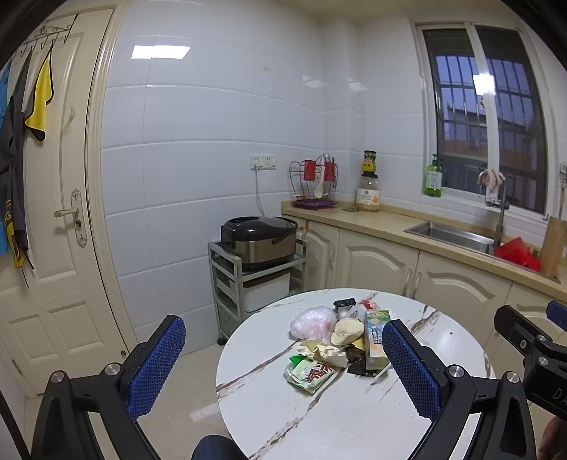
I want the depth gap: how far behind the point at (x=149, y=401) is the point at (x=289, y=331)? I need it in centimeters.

Roughly 45.8 centimeters.

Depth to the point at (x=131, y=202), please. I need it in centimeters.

Roughly 96.7 centimeters.

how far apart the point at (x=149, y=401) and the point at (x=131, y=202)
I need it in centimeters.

Roughly 113.6 centimeters.

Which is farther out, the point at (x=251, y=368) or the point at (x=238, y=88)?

The point at (x=238, y=88).

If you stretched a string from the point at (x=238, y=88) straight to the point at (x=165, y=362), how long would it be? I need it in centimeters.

Roughly 140.9 centimeters.

